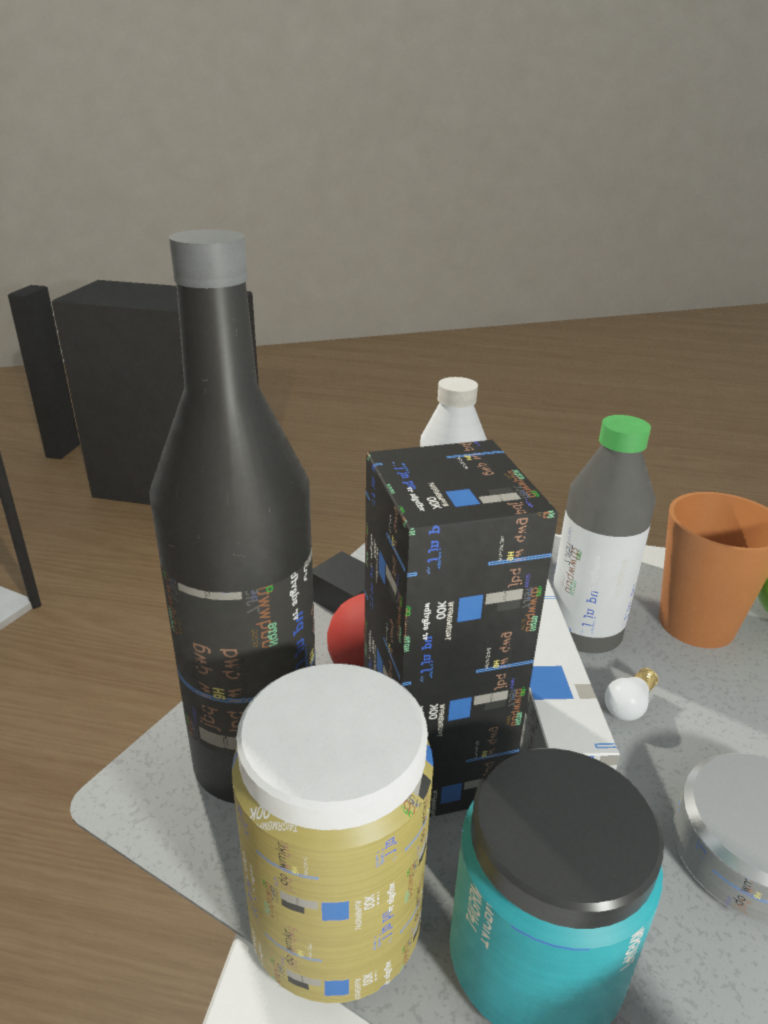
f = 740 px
shallower of the bottle @ (x=228, y=514) and the bulb @ (x=630, y=694): the bottle
extra depth of the spot at pixel (x=114, y=689) over the cup @ (x=711, y=570): 86.2cm
depth at the spot at pixel (x=632, y=31): 293.5cm
depth excess of the spot at pixel (x=361, y=436) over the spot at pixel (x=253, y=858): 203.5cm
the spot at pixel (x=325, y=378) z-depth: 276.1cm
the spot at pixel (x=435, y=796) depth: 40.8cm
depth reading for the spot at pixel (x=415, y=747): 28.9cm
the spot at pixel (x=632, y=31) to the bulb @ (x=630, y=694) dist: 328.9cm
